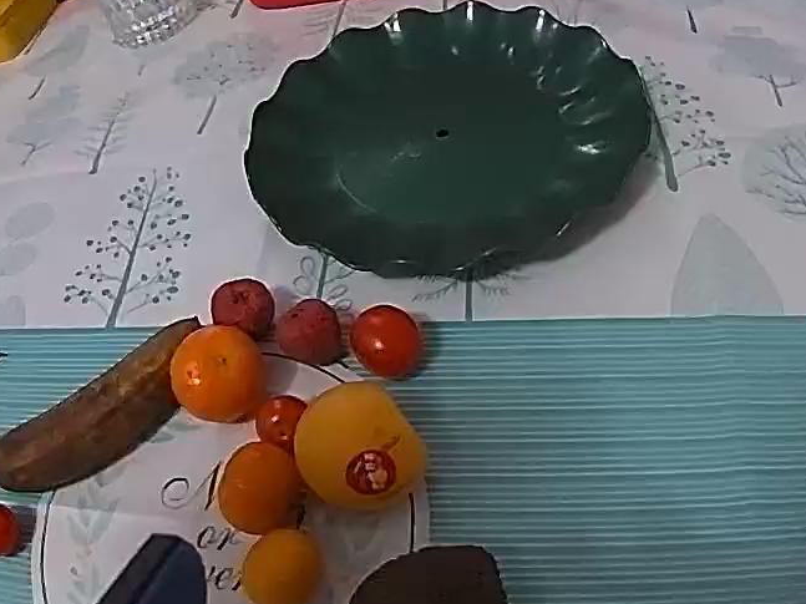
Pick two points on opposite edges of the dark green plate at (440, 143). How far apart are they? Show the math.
True span: about 24.0 cm
Edges: (245, 168), (650, 114)
Span in the image = sqrt((650 - 245)^2 + (168 - 114)^2) = 409 px
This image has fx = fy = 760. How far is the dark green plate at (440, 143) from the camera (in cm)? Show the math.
Distance = focal length * true span / span in the image = 760 * 24.0 / 409 = 44.6 cm
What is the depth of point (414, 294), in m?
0.39
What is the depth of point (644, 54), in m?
0.50
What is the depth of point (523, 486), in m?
0.33
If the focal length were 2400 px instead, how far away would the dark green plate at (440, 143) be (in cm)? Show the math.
Distance = focal length * true span / span in the image = 2400 * 24.0 / 409 = 140.8 cm
